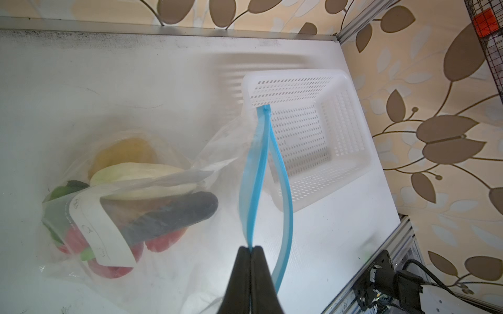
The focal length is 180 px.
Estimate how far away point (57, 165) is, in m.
0.27
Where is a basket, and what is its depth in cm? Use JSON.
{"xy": [320, 129], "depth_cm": 54.6}
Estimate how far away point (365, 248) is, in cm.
54.9
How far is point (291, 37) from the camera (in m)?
0.58
